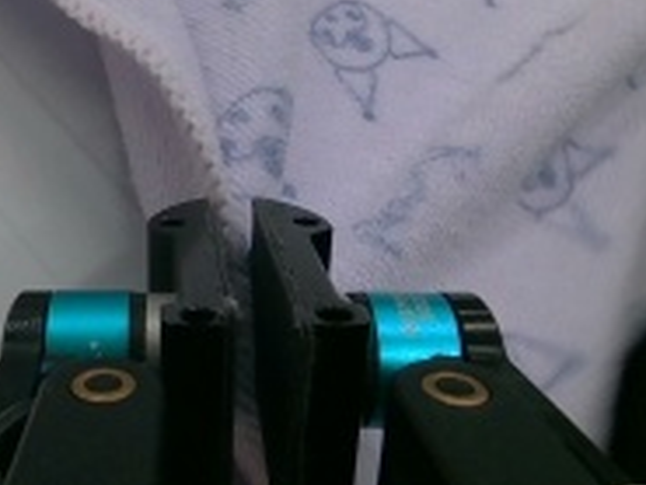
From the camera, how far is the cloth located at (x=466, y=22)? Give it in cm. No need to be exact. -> Maybe 18 centimetres.
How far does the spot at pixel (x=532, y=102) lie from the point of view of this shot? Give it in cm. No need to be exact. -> Looks like 17 centimetres.
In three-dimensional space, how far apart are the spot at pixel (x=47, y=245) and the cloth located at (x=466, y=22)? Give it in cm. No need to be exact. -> 11 centimetres or so.
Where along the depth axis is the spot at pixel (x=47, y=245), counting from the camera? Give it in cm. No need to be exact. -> Close to 12 centimetres.
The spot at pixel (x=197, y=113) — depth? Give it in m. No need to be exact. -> Maybe 0.11 metres.
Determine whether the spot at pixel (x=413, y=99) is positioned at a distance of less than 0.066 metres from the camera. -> Nope
